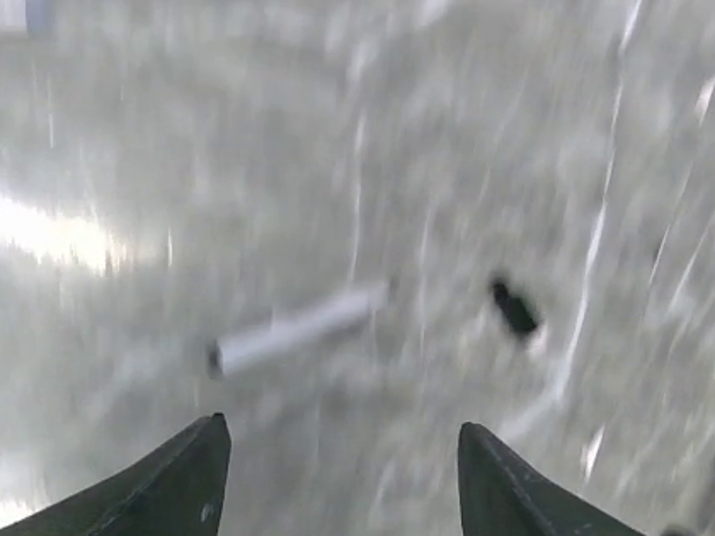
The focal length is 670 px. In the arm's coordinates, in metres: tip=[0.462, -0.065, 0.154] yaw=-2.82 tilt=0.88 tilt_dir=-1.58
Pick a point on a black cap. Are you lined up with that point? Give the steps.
Black cap: at (513, 305)
Where the gripper would land if lowered straight down: (238, 379)
Gap right in the picture ≈ 0.128 m
Gap up in the picture ≈ 0.032 m
Picture right, in the arm's axes = (cos(yaw), sin(yaw)) = (cos(-2.82), sin(-2.82)) = (-0.949, -0.316)
Picture up, in the arm's axes = (-sin(yaw), cos(yaw)) = (0.316, -0.949)
Move = gap right × picture right + gap up × picture up = 0.128 × (-0.949, -0.316) + 0.032 × (0.316, -0.949) = (-0.111, -0.071) m
Goal = tip + move = (0.462, -0.065) + (-0.111, -0.071) = (0.351, -0.136) m
Length of the move = √((-0.111)² + (-0.071)²) = 0.132 m
Lined up (within 0.02 m)? 0.132 ≥ 0.02, so no
